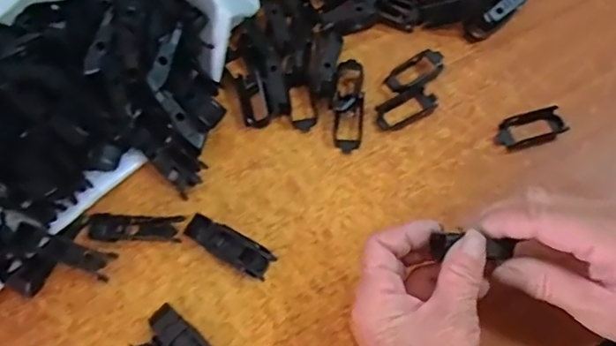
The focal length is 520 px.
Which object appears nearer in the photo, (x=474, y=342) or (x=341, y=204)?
(x=474, y=342)

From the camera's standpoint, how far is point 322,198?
38.9 cm

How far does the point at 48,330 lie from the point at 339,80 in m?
0.284

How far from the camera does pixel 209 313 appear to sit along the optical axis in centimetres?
36.1

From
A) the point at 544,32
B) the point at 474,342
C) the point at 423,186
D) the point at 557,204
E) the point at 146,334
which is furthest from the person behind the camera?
the point at 544,32

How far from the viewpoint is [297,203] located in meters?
0.390

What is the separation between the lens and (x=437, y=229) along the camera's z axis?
31.3 centimetres

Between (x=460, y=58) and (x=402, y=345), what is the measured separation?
0.851 ft

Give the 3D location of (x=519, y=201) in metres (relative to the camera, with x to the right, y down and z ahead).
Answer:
(0.123, 0.017, 0.303)

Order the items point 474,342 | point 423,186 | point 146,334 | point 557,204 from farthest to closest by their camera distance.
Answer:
point 423,186
point 146,334
point 557,204
point 474,342

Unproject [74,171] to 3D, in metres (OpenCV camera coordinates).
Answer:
(-0.172, -0.001, 0.385)

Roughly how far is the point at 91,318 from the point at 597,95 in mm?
418

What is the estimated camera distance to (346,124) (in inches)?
16.28

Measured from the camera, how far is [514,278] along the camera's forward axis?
29.4 centimetres

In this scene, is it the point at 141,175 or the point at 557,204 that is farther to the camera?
the point at 141,175

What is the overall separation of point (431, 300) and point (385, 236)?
4.8cm

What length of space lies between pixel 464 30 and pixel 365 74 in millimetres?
92

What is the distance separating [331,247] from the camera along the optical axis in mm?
377

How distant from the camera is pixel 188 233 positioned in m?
0.374

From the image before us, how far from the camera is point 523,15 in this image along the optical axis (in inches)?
17.37

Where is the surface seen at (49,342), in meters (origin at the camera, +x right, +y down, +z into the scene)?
(-0.178, 0.117, 0.360)

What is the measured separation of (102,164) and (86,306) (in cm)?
10.3
